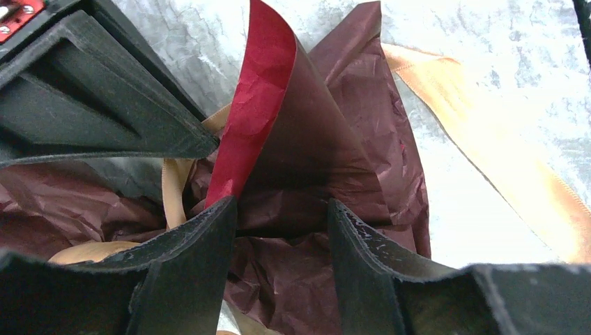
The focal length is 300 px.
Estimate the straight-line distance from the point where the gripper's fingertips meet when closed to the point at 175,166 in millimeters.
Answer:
59

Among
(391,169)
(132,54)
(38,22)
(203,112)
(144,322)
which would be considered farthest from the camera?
(203,112)

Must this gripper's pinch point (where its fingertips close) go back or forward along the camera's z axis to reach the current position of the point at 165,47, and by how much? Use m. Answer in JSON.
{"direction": "forward", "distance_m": 0.031}

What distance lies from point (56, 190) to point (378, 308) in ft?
0.587

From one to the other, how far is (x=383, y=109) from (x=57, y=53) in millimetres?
138

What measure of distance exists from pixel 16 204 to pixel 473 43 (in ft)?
0.848

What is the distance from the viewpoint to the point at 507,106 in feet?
0.512

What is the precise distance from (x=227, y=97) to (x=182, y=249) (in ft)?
0.378

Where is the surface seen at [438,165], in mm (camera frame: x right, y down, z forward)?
(78, -2, 163)

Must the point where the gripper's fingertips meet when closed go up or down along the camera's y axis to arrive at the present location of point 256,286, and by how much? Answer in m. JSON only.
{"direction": "down", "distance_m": 0.039}

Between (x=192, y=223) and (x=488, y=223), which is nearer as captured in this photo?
(x=192, y=223)

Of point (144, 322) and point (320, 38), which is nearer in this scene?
point (144, 322)

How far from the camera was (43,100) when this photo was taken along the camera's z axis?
0.112 metres

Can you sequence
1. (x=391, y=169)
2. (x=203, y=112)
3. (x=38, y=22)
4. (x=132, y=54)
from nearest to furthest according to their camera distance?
(x=38, y=22) < (x=132, y=54) < (x=391, y=169) < (x=203, y=112)

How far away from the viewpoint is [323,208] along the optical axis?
5.93 inches

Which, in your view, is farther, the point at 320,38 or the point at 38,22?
the point at 320,38

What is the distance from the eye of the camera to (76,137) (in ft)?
0.412

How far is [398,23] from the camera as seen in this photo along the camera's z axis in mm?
161

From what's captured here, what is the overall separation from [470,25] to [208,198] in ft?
0.531

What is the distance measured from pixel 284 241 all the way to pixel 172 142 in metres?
0.072

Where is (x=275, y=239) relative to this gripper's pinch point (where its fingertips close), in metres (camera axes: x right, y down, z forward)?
(-0.004, 0.018, 0.005)

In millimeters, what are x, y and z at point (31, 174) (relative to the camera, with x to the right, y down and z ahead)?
(-143, 3, 161)

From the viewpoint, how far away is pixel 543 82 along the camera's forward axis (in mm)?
153

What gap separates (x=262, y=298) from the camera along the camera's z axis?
145 mm

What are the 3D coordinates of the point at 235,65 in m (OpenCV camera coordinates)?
(-0.034, -0.060, 0.175)

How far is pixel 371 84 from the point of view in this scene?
0.152 meters

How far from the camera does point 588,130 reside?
152 millimetres
